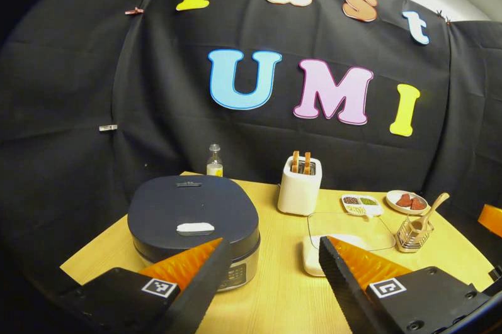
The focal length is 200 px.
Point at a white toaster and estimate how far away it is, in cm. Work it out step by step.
Pixel: (300, 189)
Opposite edges: (281, 182), (319, 188)
Size in the image = √((319 − 281)² + (188 − 182)²) = 38 px
Physical size ≈ 12.0 cm
Distance from the camera = focal length × physical size ÷ size in the image = 200 × 12.0 ÷ 38 = 63.2 cm
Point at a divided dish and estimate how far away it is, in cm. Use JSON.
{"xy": [361, 204], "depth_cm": 69.8}
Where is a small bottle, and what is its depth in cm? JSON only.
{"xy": [213, 161], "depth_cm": 73.7}
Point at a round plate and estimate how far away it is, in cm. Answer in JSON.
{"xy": [407, 202], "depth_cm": 67.4}
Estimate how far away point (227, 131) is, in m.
0.857
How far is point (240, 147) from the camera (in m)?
0.873
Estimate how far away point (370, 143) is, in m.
0.867
